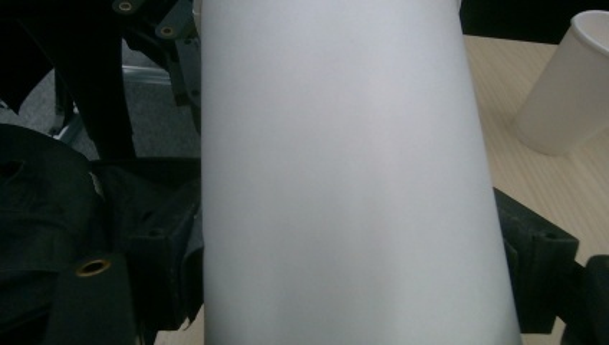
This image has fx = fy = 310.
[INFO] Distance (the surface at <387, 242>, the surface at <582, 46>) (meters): 0.299
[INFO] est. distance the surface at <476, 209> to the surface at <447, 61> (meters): 0.032
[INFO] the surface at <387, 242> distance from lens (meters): 0.056
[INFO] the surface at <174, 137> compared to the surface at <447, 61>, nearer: surface at <447, 61>
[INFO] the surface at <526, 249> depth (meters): 0.065
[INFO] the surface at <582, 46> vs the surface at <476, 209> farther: surface at <582, 46>
